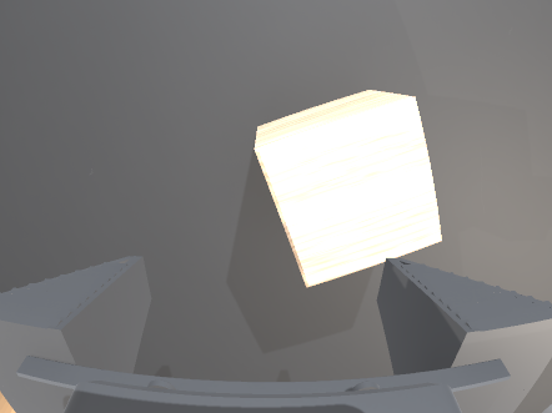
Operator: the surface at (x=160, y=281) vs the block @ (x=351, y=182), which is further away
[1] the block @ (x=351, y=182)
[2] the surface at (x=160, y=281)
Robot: [2]
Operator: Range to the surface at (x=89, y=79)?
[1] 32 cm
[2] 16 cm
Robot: [2]
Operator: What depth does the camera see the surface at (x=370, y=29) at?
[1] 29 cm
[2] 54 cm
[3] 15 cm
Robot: [3]
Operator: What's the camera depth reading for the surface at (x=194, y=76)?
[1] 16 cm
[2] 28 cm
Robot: [1]
